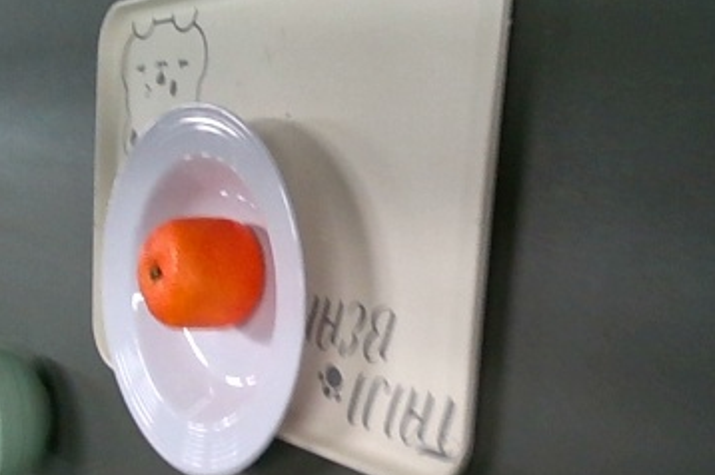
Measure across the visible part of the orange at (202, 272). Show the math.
Physical size ≈ 6.3 cm
Opposite edges: (202, 218), (202, 328)
Apparent size = 328 − 218 = 110 px
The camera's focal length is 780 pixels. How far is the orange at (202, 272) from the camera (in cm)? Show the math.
Depth = focal length × physical size / apparent size = 780 × 6.3 / 110 = 44.7 cm
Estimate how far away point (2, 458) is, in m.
0.641
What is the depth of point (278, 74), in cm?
44.6
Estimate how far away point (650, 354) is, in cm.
30.8
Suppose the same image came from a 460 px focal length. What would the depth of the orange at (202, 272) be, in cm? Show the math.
Depth = focal length × physical size / apparent size = 460 × 6.3 / 110 = 26.3 cm
